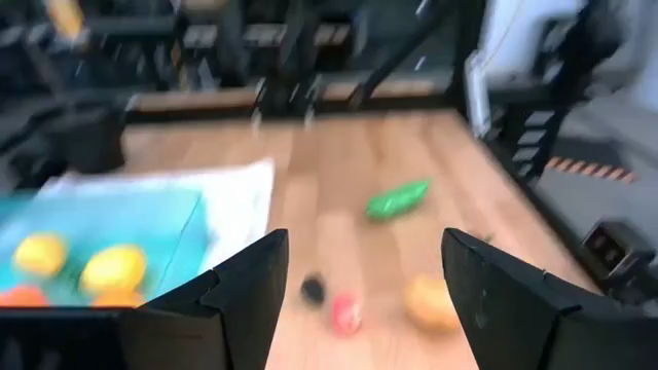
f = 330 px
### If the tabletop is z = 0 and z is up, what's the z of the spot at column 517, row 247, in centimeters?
0 centimeters

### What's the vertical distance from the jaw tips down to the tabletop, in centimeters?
21 centimeters

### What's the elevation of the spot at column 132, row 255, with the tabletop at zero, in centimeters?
4 centimeters

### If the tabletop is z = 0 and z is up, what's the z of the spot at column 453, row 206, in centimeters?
0 centimeters

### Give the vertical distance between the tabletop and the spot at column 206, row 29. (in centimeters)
22 centimeters

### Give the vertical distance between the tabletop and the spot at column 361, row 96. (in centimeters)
4 centimeters

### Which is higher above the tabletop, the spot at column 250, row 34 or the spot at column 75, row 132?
the spot at column 250, row 34

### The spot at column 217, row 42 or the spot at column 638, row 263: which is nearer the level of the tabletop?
the spot at column 638, row 263

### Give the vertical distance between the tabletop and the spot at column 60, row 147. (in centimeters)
6 centimeters

